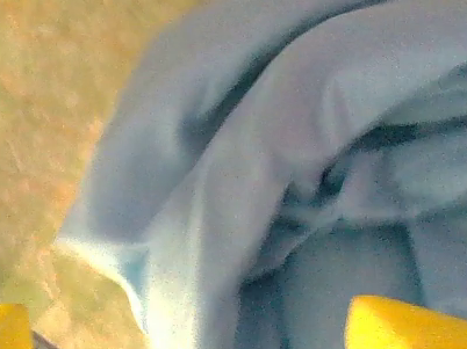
Q: What is the remaining forward travel for the fingers to reach the plain light blue cloth shirt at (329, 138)? Report lengths in mm.
A: 126mm.
Q: In the photo, does the plain light blue cloth shirt appear to the left of the hand? True or false?
A: False.
